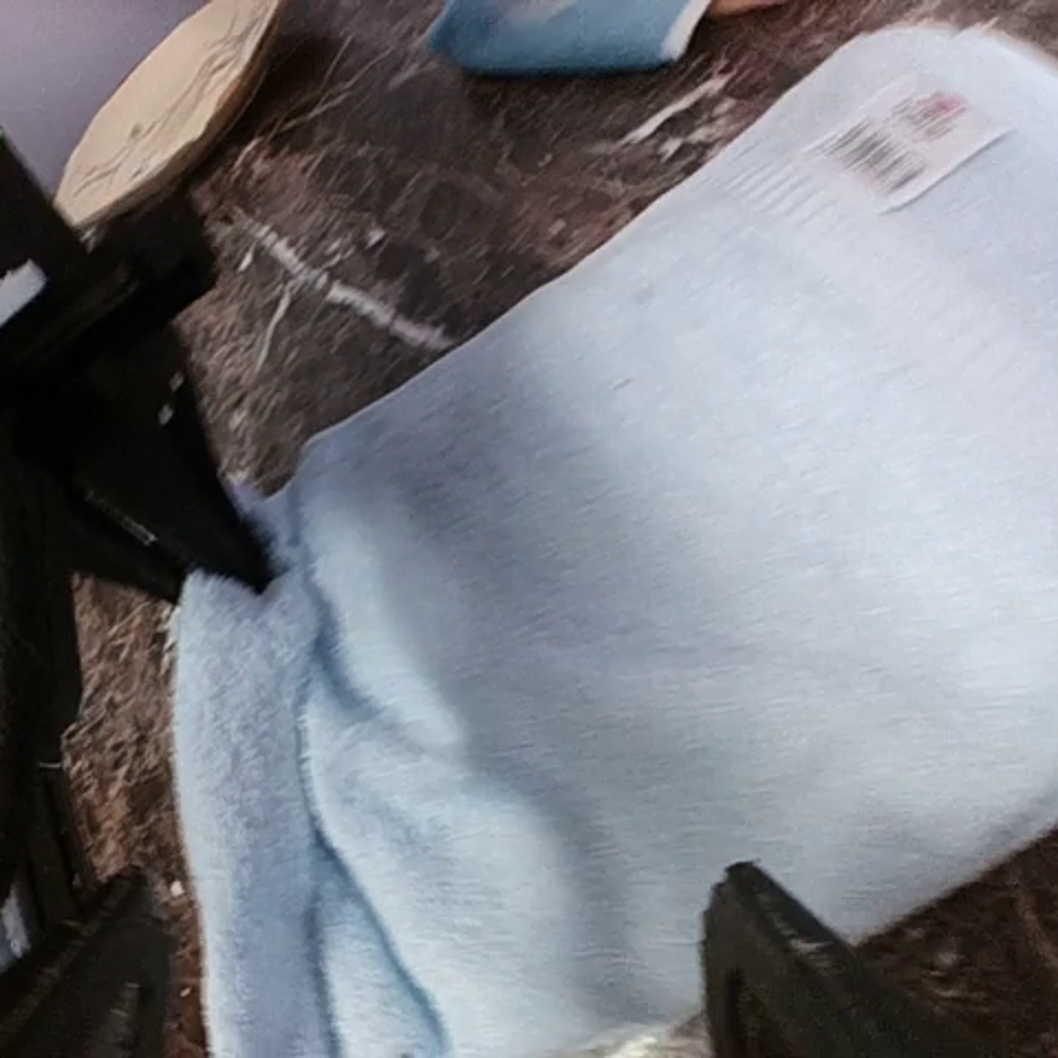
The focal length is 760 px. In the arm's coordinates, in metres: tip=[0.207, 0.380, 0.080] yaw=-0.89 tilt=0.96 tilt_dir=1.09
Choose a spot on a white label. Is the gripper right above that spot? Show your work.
White label: pixel (918, 131)
Going straight down, the gripper lands at: (576, 885)
Gap right in the picture ~ 0.114 m
Gap up in the picture ~ 0.166 m
Picture right, in the arm's axes = (cos(yaw), sin(yaw)) = (cos(-0.89), sin(-0.89)) = (0.629, -0.777)
Picture up, in the arm's axes = (-sin(yaw), cos(yaw)) = (0.777, 0.629)
Move = gap right * picture right + gap up * picture up = 0.114 * (0.629, -0.777) + 0.166 * (0.777, 0.629) = (0.201, 0.016) m
Target = tip + move = (0.207, 0.380) + (0.201, 0.016) = (0.408, 0.396) m
Length of the move = sqrt(0.201**2 + 0.016**2) = 0.202 m
Lined up (within 0.02 m)? 0.202 >= 0.02, so no
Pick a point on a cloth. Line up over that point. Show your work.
Cloth: pixel (750, 556)
Going straight down, the gripper lands at: (576, 885)
Gap right in the picture ~ 0.042 m
Gap up in the picture ~ 0.064 m
Picture right, in the arm's axes = (cos(yaw), sin(yaw)) = (cos(-0.89), sin(-0.89)) = (0.629, -0.777)
Picture up, in the arm's axes = (-sin(yaw), cos(yaw)) = (0.777, 0.629)
Move = gap right * picture right + gap up * picture up = 0.042 * (0.629, -0.777) + 0.064 * (0.777, 0.629) = (0.076, 0.008) m
Target = tip + move = (0.207, 0.380) + (0.076, 0.008) = (0.283, 0.388) m
Length of the move = sqrt(0.076**2 + 0.008**2) = 0.076 m
Lined up already (within 0.02 m)? 0.076 >= 0.02, so no
